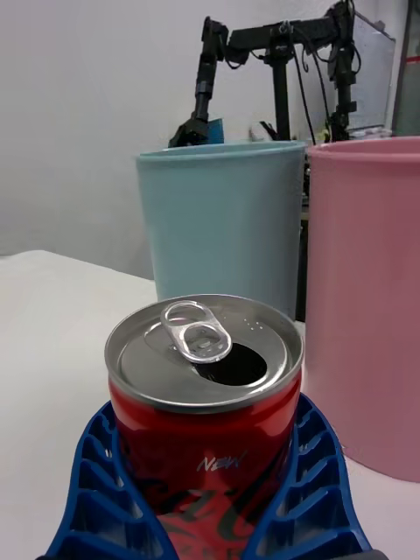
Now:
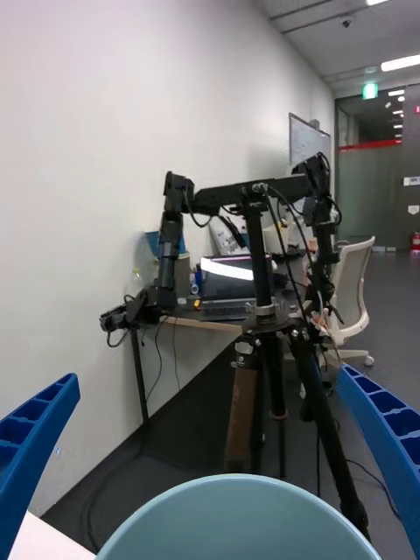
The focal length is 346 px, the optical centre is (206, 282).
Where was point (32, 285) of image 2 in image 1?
[88, 164]
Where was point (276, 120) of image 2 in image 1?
hidden
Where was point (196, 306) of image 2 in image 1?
hidden
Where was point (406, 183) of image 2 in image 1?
out of view
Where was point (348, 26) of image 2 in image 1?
out of view
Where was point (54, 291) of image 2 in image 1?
[106, 172]
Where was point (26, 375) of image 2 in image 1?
[84, 242]
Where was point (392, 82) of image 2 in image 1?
out of view
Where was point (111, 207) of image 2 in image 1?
[156, 99]
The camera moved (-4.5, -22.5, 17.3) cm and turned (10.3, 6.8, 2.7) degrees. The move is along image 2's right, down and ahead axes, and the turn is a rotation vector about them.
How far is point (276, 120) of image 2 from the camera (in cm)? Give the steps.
Match in image 1: hidden, so can't triangulate
Estimated depth: about 345.4 cm
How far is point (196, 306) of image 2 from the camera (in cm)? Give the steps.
Match in image 1: hidden, so can't triangulate
Estimated depth: about 169.3 cm
